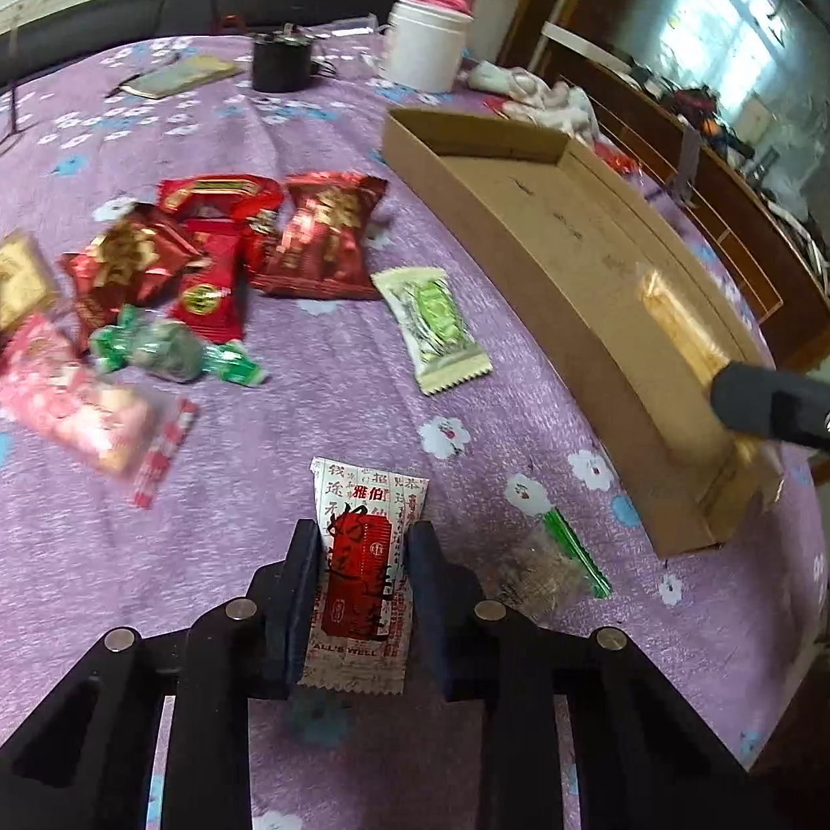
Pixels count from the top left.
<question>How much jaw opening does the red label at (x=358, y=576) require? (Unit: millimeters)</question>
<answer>17 millimeters</answer>
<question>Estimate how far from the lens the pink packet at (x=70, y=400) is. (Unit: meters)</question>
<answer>0.115 meters</answer>
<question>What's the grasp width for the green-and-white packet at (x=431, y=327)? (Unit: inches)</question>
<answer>1.1 inches</answer>
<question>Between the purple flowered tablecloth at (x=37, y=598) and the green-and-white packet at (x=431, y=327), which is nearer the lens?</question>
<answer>the purple flowered tablecloth</answer>
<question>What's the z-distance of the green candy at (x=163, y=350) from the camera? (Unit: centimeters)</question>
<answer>13.3 centimeters</answer>
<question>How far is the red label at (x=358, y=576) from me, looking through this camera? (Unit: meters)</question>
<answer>0.112 meters</answer>
